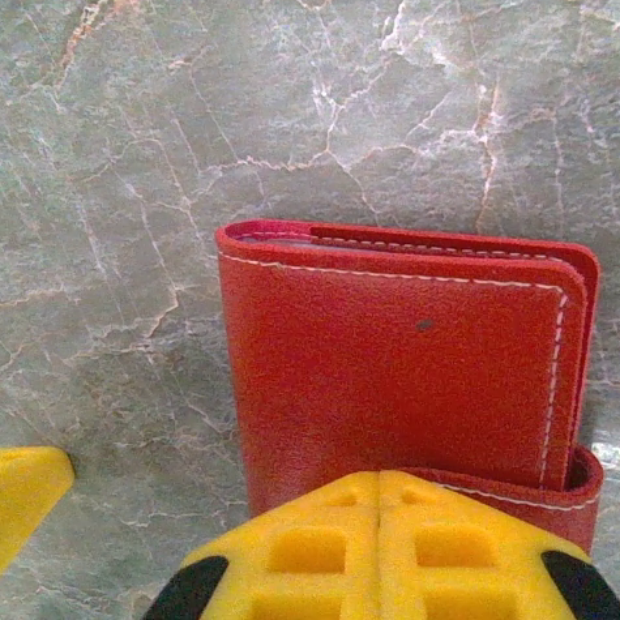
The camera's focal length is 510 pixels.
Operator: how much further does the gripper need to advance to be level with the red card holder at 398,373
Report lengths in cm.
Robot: 1.0 centimetres.
